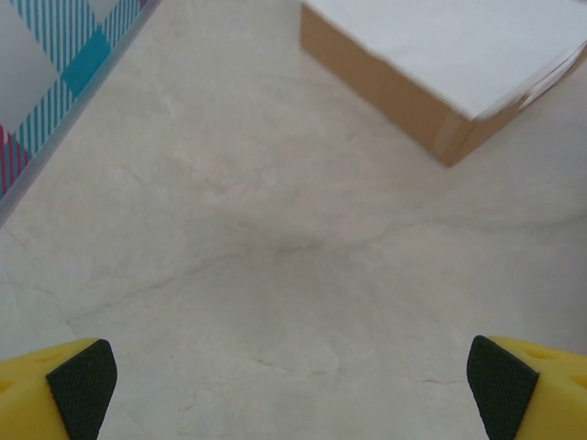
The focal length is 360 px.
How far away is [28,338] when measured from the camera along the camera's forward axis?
247 mm

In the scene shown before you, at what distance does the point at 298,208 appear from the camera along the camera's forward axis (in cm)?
29.2

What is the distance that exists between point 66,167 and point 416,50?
1.021ft

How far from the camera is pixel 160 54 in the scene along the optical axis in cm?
37.9

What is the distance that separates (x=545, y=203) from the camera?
0.293 m

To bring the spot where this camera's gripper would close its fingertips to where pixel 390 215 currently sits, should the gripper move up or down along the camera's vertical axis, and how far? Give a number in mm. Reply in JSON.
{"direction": "up", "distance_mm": 39}

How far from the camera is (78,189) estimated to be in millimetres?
303

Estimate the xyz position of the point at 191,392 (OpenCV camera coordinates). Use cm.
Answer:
(-6.3, 11.1, 23.1)

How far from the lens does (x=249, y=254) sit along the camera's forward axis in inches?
10.80

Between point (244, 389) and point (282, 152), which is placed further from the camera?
point (282, 152)

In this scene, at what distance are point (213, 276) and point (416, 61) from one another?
22.7 centimetres

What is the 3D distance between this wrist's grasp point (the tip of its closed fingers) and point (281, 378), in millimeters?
157

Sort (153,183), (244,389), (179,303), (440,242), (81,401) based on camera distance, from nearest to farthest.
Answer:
1. (81,401)
2. (244,389)
3. (179,303)
4. (440,242)
5. (153,183)

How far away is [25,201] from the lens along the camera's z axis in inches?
11.73

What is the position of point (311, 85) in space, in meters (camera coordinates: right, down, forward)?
(0.023, -0.134, 0.356)

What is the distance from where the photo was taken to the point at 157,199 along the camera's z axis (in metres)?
0.297

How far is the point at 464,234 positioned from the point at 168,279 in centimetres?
22.9

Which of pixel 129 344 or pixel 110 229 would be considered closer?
pixel 129 344

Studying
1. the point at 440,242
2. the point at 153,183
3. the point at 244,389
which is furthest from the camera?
the point at 153,183

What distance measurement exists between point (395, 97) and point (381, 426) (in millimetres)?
247

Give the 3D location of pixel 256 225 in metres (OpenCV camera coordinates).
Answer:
(-0.025, 0.003, 0.286)

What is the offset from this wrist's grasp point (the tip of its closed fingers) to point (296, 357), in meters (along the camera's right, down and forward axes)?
(0.005, 0.056, 0.147)

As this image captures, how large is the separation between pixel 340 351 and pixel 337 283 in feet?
0.155

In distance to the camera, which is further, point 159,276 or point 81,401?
point 159,276

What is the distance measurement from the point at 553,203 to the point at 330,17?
0.791 feet

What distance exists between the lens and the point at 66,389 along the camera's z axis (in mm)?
74

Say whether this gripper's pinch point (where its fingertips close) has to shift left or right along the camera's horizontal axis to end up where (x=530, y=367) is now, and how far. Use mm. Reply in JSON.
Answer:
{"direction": "right", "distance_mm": 48}
